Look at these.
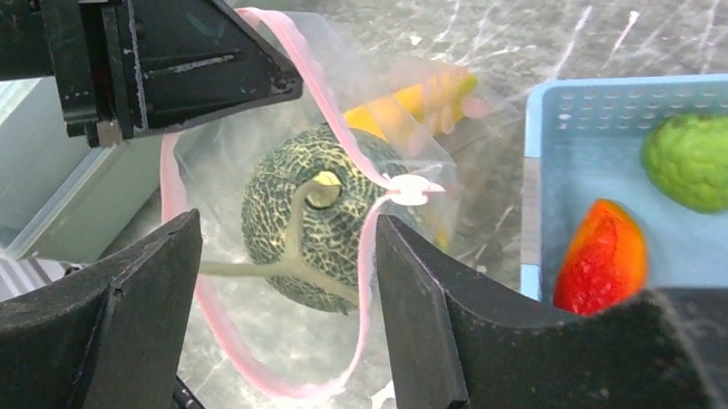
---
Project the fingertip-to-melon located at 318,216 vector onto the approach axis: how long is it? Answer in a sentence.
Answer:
In the pointing direction, the distance still to close between the jaws and the melon located at 318,216 is 69 millimetres.
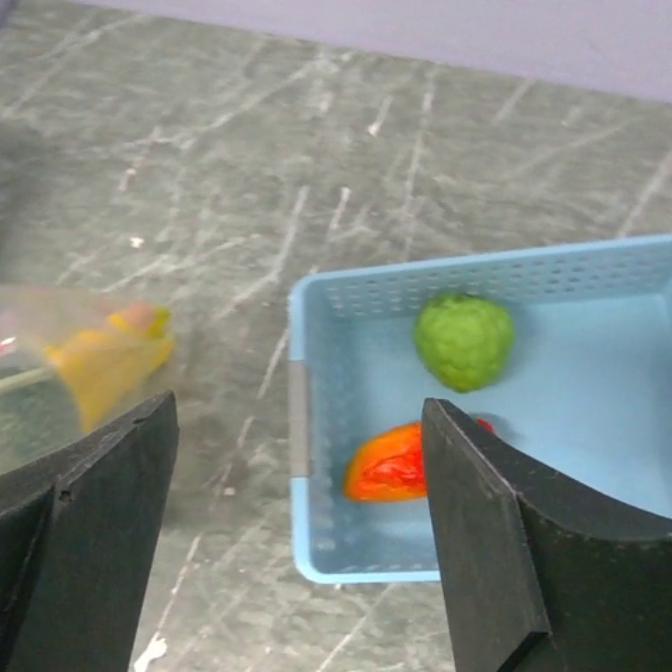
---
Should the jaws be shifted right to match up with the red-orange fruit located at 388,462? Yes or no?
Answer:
Yes.
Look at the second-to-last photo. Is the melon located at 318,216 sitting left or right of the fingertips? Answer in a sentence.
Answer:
Compared with the jaws, the melon located at 318,216 is off to the right.
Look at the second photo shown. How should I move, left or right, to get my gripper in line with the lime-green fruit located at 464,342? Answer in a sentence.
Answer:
With the gripper as reference, the lime-green fruit located at 464,342 sits to the right.
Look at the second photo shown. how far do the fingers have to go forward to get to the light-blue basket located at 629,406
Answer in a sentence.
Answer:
Along where the gripper points, the separation between its tips and the light-blue basket located at 629,406 is 168 millimetres.
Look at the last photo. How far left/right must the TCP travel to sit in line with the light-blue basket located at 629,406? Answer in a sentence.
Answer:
The left-right offset of the light-blue basket located at 629,406 with respect to the end effector is 233 millimetres right.
